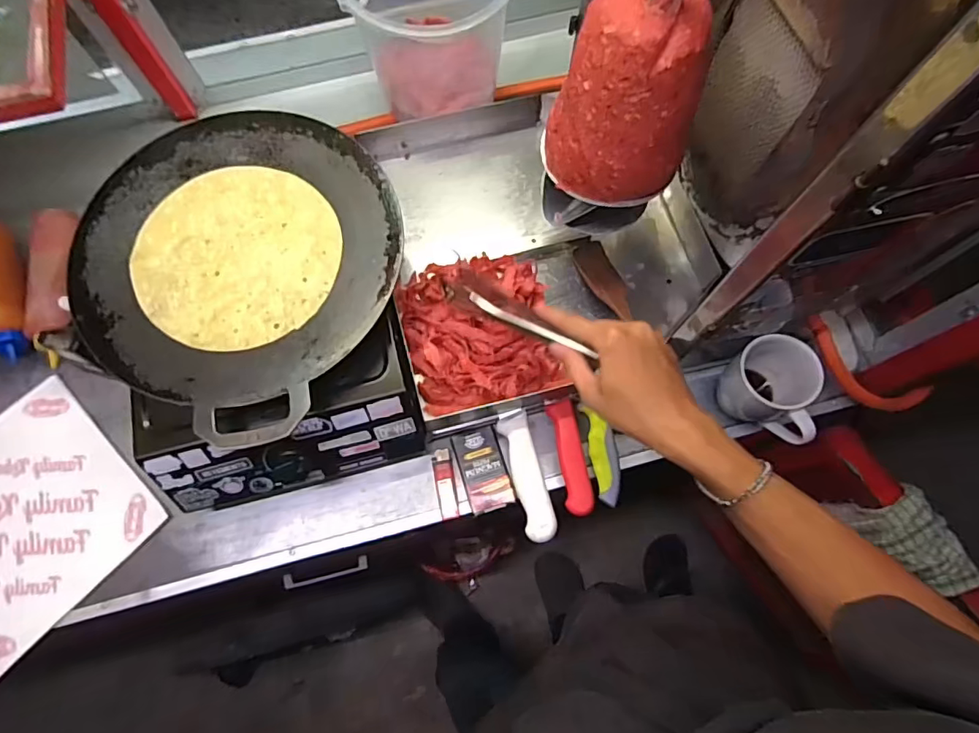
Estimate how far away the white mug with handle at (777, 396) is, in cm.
58.4
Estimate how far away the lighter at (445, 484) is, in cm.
61.3
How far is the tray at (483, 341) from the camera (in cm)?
61.3
